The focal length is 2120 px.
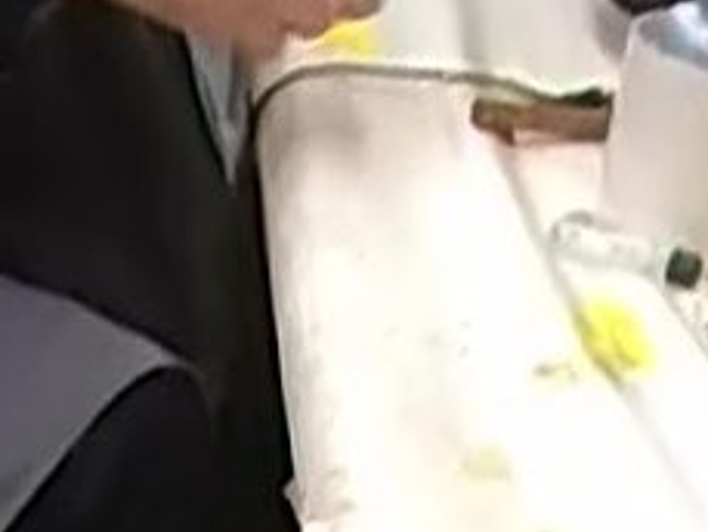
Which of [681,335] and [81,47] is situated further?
[81,47]

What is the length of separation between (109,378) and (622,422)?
0.339m

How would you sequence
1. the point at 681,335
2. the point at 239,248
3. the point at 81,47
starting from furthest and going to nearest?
the point at 239,248, the point at 81,47, the point at 681,335

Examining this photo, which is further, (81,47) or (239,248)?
(239,248)

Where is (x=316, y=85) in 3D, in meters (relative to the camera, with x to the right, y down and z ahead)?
(-0.015, -0.075, 0.879)

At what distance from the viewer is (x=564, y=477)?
562 millimetres

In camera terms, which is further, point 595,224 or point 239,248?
point 239,248

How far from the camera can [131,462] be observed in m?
0.919

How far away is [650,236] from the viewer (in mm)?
734

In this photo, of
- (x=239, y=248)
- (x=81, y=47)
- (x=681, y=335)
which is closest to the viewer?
(x=681, y=335)

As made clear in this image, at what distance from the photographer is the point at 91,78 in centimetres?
81.4

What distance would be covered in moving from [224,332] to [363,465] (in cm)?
35.0

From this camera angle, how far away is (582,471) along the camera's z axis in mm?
568

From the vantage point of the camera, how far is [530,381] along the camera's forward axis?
0.618 m

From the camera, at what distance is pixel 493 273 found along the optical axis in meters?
0.689

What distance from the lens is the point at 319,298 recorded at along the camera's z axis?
2.190 ft

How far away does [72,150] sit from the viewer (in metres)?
0.872

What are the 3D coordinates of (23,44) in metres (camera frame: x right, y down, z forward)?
(-0.120, -0.080, 0.765)

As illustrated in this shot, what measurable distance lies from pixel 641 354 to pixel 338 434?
11.9 cm

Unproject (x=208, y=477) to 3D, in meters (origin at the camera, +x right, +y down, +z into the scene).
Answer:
(-0.064, 0.094, 0.938)

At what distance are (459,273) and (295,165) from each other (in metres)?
0.131

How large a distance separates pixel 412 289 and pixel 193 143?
237mm

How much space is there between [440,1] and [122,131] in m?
0.338
